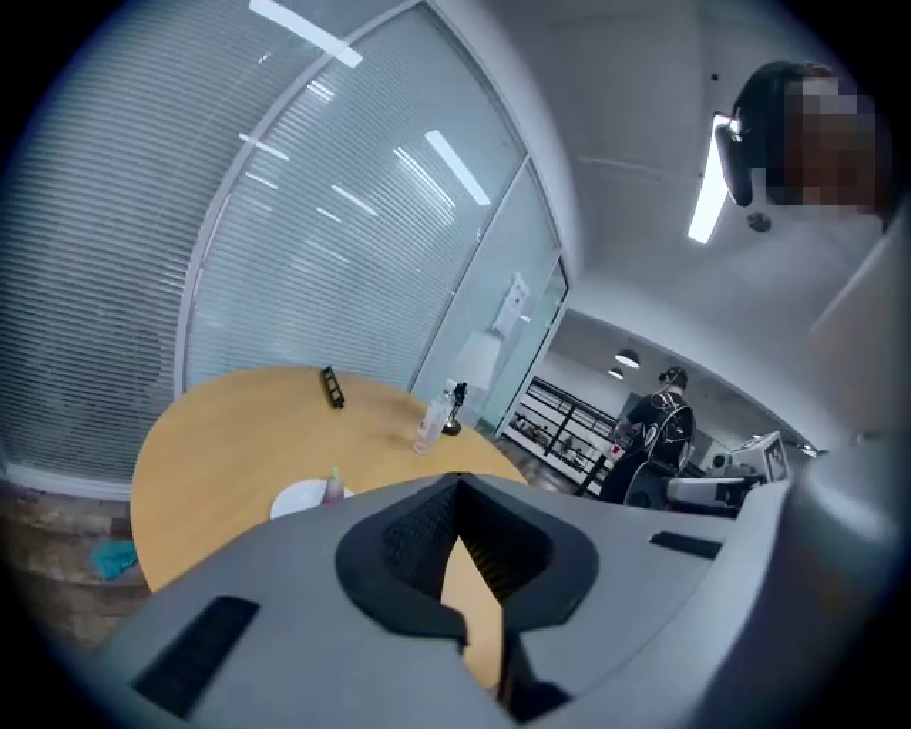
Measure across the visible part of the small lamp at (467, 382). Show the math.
True size ≈ 13.2 cm
Opposite edges: (452, 378), (488, 388)
Size in pixels = √((488 − 452)² + (388 − 378)²) = 37 px
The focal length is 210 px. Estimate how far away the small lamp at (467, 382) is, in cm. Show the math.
Depth = focal length × true size ÷ size in pixels = 210 × 13.2 ÷ 37 = 74.9 cm
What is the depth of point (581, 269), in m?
2.478
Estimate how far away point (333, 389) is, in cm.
64.9
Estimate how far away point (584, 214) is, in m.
1.877
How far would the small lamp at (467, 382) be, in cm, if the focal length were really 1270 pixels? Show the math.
Depth = focal length × true size ÷ size in pixels = 1270 × 13.2 ÷ 37 = 453.1 cm
